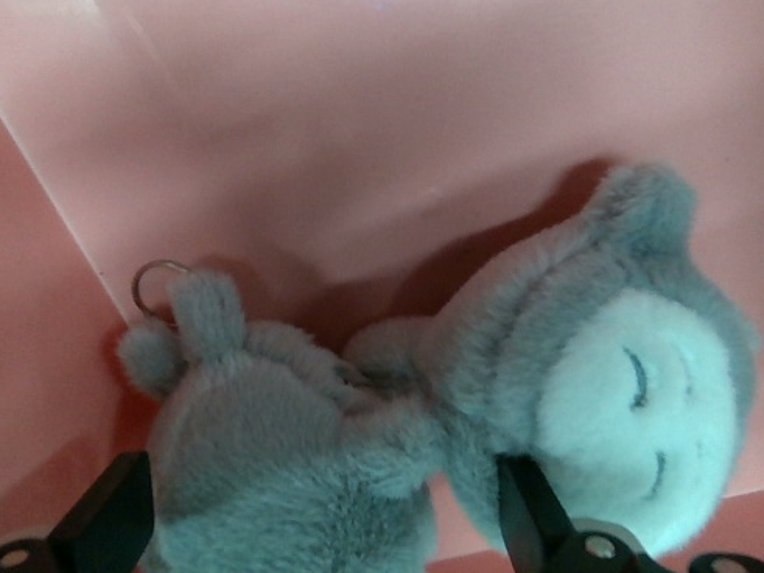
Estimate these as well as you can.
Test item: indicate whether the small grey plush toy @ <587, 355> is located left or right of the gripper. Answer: Right
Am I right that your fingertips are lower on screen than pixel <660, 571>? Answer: No
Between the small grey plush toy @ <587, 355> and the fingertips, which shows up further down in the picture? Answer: The fingertips
